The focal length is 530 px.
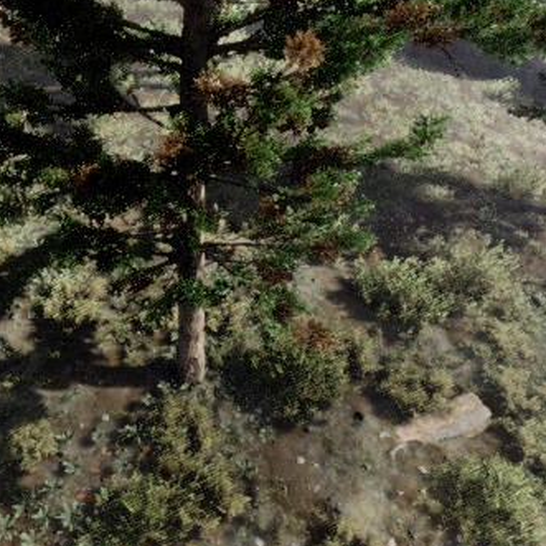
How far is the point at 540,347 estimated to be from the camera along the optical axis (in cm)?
937

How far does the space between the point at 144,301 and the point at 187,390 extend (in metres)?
1.92

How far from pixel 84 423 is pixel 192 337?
180 cm

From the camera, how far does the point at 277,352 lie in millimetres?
7847

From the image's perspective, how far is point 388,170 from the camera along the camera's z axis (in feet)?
44.1

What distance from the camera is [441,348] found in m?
9.01

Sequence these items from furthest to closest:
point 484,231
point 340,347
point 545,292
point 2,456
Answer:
point 484,231 → point 545,292 → point 340,347 → point 2,456

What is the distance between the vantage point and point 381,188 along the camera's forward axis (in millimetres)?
12703

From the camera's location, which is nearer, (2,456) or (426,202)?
(2,456)

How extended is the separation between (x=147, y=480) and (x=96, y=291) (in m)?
3.42

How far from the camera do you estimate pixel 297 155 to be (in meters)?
5.50

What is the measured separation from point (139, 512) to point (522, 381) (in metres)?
6.02

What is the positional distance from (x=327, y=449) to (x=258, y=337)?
180cm

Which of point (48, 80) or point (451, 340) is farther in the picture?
point (48, 80)

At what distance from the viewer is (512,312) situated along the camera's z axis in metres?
10.1

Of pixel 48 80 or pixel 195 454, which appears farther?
pixel 48 80

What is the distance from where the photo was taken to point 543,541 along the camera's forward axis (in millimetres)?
6486

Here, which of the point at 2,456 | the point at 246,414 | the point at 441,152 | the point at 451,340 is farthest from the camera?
the point at 441,152

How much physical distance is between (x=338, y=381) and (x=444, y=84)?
14.3m

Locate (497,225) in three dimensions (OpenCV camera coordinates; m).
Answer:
(5.07, -1.12, 12.46)

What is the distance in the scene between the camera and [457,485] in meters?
6.87

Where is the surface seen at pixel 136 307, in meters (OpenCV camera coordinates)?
(-2.28, 0.56, 8.59)

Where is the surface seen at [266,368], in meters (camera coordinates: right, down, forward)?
(-0.13, 1.42, 7.99)
